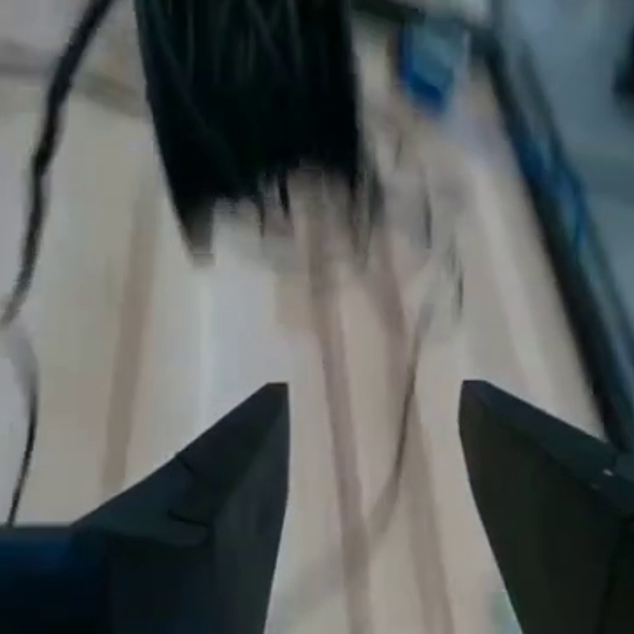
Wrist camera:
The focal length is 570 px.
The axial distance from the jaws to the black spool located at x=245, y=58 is 16 millimetres.
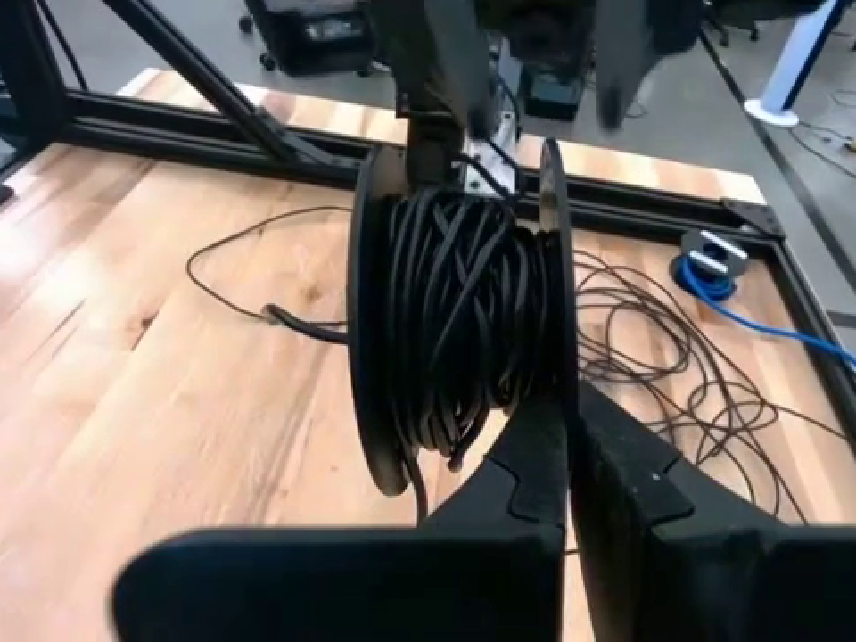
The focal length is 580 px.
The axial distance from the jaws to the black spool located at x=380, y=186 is 20 millimetres.
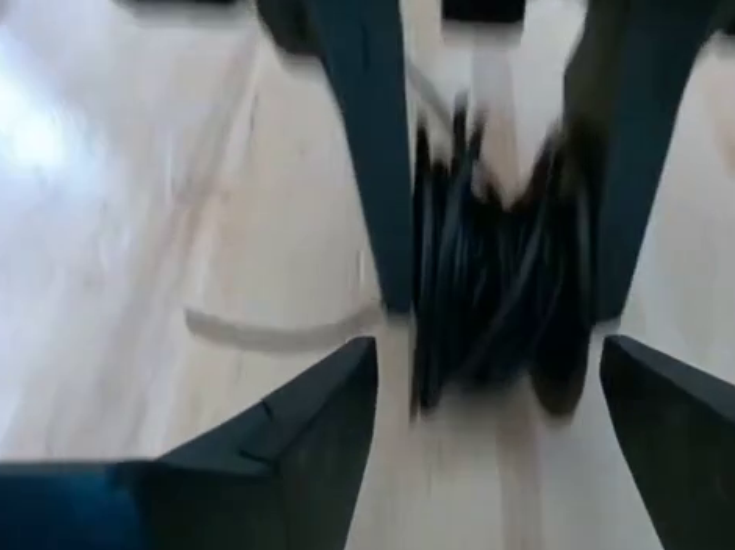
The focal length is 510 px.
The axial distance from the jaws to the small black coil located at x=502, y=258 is 15 millimetres.
